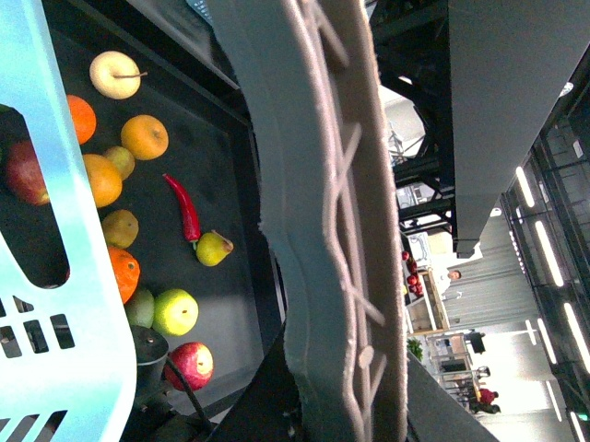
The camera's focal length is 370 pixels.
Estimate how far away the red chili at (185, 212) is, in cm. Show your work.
True size ≈ 14.3 cm
Edge pixels: (173, 177), (196, 241)
Size in pixels = √((196 - 173)² + (241 - 177)²) = 68 px
Distance from the camera = focal length · true size / size in pixels = 370 · 14.3 / 68 = 77.8 cm
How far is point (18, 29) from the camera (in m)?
0.189
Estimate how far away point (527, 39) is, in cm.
27.6
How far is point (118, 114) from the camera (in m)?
0.680
